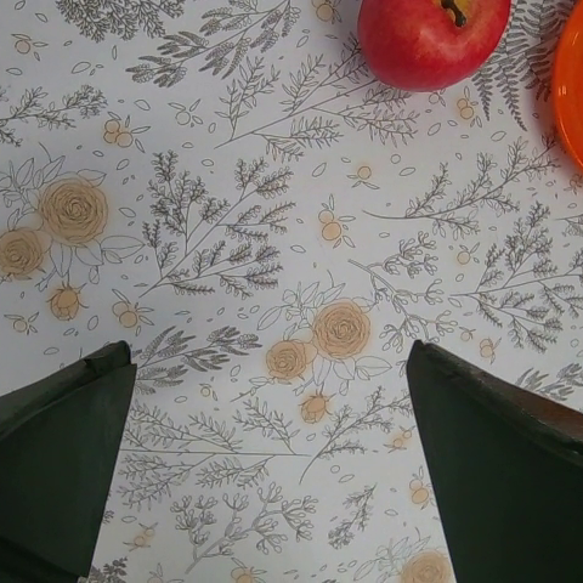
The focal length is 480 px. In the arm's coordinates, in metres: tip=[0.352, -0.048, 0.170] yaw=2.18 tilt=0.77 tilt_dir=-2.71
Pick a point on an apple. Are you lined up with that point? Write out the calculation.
Apple: pixel (423, 45)
Spot straight below the gripper: (233, 294)
Offset right in the picture ≈ 0.090 m
Offset up in the picture ≈ 0.130 m
Picture right, in the arm's axes = (cos(yaw), sin(yaw)) = (cos(2.18), sin(2.18)) = (-0.572, 0.820)
Picture up, in the arm's axes = (-sin(yaw), cos(yaw)) = (-0.820, -0.572)
Move = offset right × picture right + offset up × picture up = 0.090 × (-0.572, 0.820) + 0.130 × (-0.820, -0.572) = (-0.158, -0.001) m
New position = tip + move = (0.352, -0.048) + (-0.158, -0.001) = (0.194, -0.049) m
Distance to move = √((-0.158)² + (-0.001)²) = 0.158 m
Lined up (within 0.02 m)? 0.158 ≥ 0.02, so no
